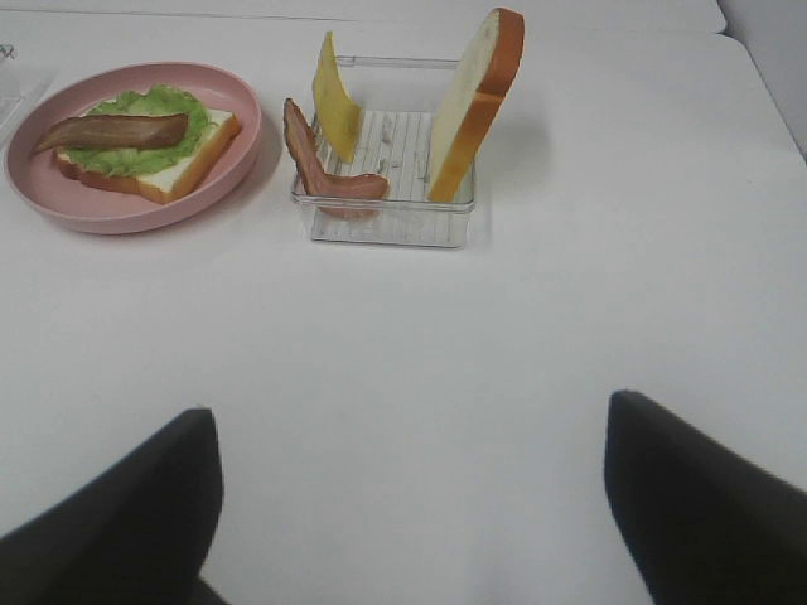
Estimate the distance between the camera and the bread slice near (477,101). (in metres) 0.433 m.
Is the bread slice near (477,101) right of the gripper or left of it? Right.
